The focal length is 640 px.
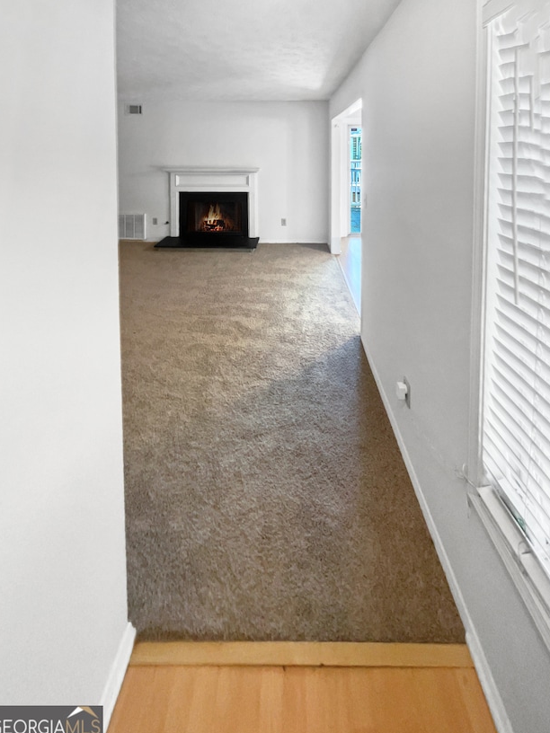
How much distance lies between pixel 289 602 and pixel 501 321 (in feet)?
3.73

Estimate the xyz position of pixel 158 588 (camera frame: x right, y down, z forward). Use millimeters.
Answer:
(-396, 757, 2201)

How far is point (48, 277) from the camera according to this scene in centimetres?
124

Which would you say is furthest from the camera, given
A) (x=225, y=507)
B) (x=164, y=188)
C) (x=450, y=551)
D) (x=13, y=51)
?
(x=164, y=188)

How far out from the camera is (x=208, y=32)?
15.1 feet

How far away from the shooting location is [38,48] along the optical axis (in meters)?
1.16

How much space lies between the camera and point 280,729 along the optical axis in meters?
1.65

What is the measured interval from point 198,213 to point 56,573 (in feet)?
32.1

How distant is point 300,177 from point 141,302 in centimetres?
486

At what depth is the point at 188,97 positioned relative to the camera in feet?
30.4

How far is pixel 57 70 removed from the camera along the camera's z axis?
1259mm

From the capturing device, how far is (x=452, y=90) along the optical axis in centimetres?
216

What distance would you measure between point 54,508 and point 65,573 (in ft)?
0.55

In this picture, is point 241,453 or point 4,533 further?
point 241,453

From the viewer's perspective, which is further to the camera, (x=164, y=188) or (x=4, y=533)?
(x=164, y=188)

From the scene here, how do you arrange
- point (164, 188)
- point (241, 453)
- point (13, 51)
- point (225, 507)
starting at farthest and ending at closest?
point (164, 188)
point (241, 453)
point (225, 507)
point (13, 51)

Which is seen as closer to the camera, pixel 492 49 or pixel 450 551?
pixel 492 49

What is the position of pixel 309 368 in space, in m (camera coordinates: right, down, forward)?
(0.24, 0.02, 4.49)

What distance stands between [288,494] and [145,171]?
28.4ft

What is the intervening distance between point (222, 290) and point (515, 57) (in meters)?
5.55

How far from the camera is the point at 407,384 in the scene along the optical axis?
312 centimetres

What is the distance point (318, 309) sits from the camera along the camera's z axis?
614 centimetres

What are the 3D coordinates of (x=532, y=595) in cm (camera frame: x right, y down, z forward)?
(57, 51, 143)
